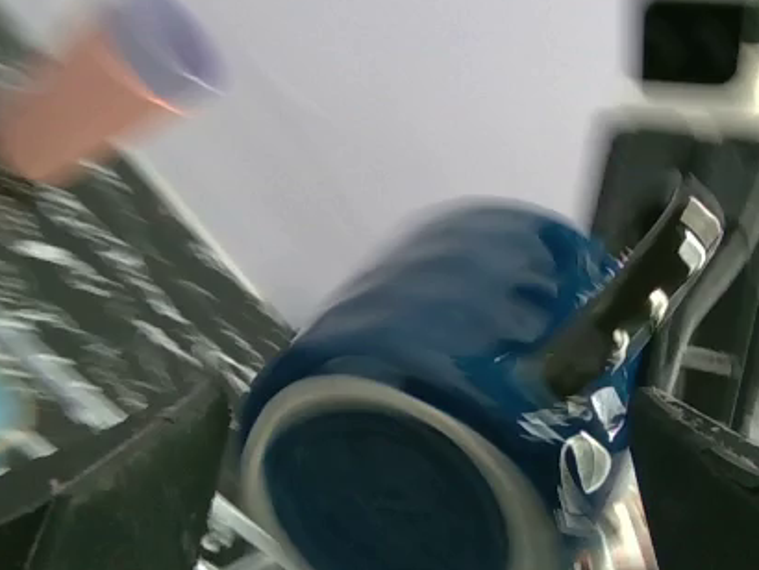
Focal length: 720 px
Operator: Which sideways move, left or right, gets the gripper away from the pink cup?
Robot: right
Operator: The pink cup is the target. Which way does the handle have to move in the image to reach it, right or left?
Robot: left
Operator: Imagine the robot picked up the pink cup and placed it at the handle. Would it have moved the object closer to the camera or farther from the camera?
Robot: closer
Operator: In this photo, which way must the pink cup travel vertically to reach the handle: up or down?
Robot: down
